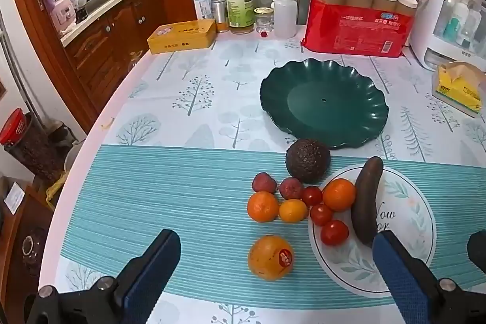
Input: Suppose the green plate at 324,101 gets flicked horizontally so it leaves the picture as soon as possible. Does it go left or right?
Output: right
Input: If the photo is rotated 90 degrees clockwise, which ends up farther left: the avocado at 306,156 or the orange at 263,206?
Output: the orange
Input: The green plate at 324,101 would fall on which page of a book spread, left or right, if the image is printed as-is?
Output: right
